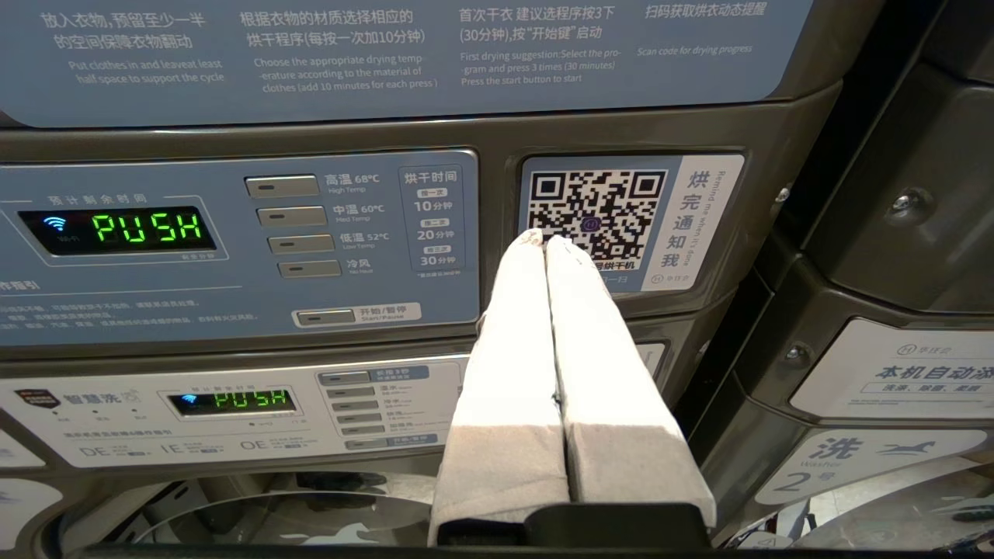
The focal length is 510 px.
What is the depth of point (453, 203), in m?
0.216
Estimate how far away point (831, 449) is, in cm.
42.1
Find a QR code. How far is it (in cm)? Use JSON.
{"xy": [597, 210], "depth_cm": 23.3}
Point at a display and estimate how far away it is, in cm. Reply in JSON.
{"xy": [147, 227], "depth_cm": 20.7}
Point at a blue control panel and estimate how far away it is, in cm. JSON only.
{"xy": [233, 240], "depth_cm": 21.6}
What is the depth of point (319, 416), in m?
0.319
